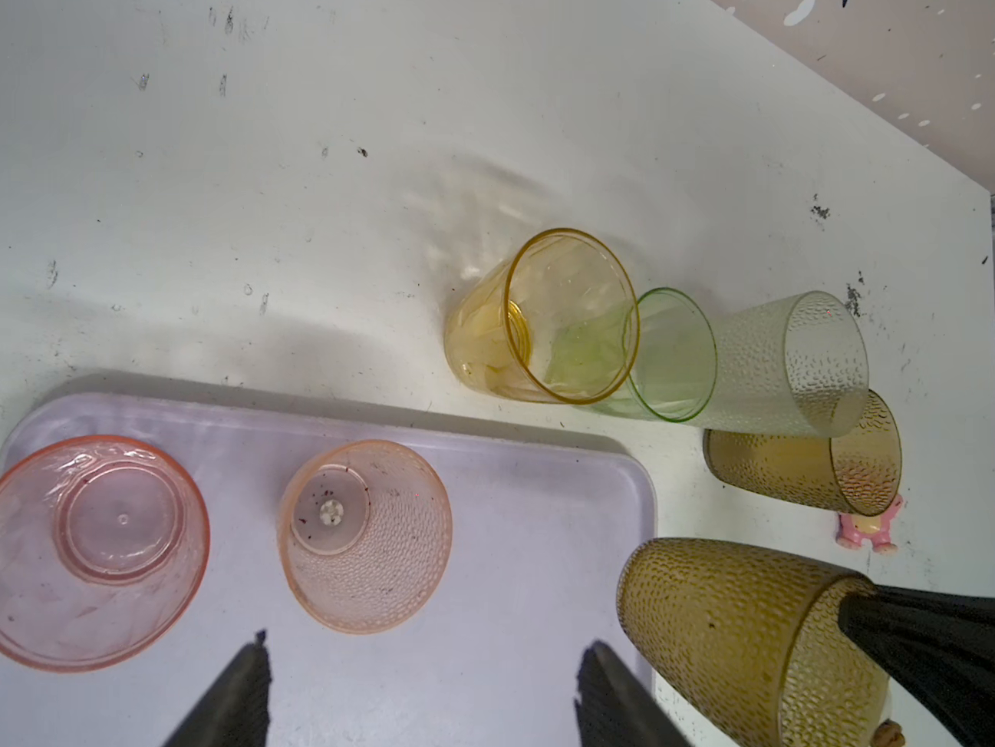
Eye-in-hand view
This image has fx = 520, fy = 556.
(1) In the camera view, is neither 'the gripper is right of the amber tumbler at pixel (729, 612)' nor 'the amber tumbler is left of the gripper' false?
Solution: no
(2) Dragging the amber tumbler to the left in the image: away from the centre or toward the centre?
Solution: toward the centre
